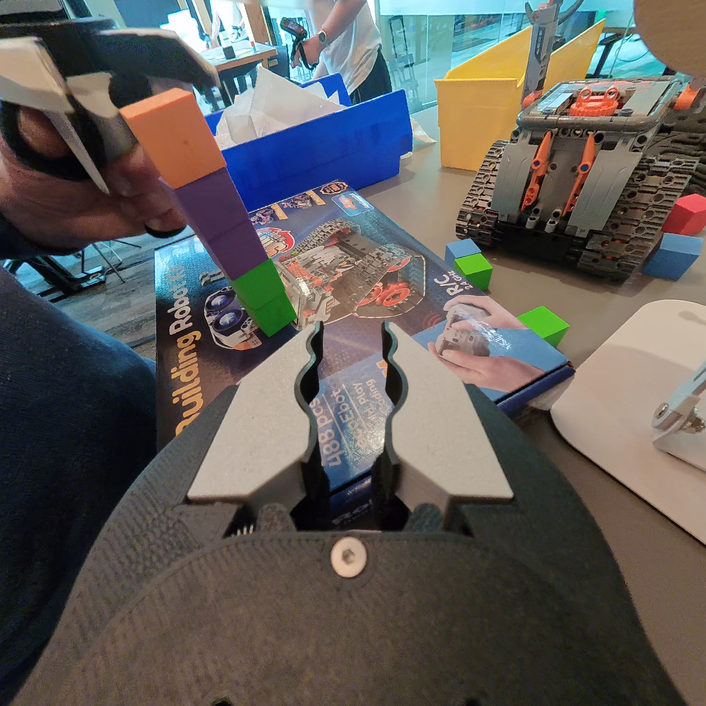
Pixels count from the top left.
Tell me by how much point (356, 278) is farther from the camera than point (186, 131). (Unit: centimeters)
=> 11.0 centimetres.
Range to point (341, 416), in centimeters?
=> 15.9 centimetres.
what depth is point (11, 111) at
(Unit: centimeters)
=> 14.6 centimetres.
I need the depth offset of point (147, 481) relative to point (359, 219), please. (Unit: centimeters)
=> -21.5 centimetres.
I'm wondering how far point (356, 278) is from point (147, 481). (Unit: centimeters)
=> 18.9 centimetres.
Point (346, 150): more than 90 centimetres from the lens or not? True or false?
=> False.
